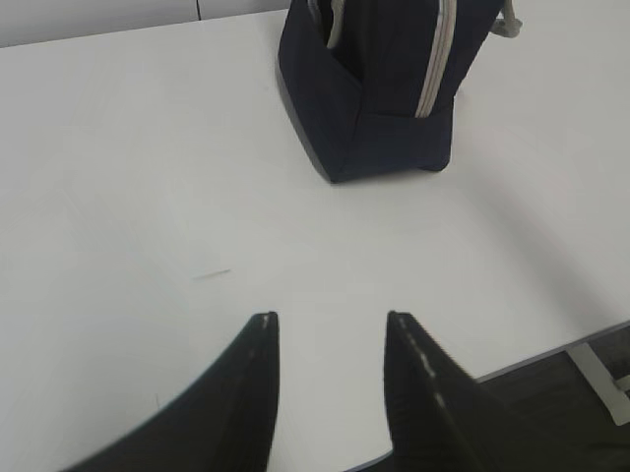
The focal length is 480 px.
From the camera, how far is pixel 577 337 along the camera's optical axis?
389mm

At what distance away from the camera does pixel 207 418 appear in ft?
0.244

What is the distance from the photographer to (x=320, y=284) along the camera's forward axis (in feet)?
1.336

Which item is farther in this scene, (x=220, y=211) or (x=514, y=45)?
(x=514, y=45)

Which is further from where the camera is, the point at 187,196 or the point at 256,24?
the point at 256,24

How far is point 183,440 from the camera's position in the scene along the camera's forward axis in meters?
0.069

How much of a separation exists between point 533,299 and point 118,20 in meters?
0.592

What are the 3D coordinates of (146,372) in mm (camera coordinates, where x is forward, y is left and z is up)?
(358, 124, -112)

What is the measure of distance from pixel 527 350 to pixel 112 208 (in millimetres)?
375

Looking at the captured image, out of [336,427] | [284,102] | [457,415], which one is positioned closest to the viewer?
[457,415]

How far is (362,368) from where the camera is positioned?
0.365m

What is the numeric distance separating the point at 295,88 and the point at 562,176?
0.943ft

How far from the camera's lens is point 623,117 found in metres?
0.550

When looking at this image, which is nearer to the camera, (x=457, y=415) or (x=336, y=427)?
(x=457, y=415)

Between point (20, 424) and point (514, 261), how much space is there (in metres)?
0.404

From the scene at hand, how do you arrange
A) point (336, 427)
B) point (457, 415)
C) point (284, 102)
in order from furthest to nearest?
point (284, 102) → point (336, 427) → point (457, 415)

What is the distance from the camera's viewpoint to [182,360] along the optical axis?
1.192 ft

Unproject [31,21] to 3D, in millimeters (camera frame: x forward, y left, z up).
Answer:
(606, 351, 247)

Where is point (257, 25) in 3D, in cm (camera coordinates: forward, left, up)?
(63.0, 7.4, 25.2)

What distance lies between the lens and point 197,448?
0.066 m

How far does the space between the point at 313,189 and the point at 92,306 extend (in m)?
0.218

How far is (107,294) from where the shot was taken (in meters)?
0.395

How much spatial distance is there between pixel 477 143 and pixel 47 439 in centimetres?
46.3
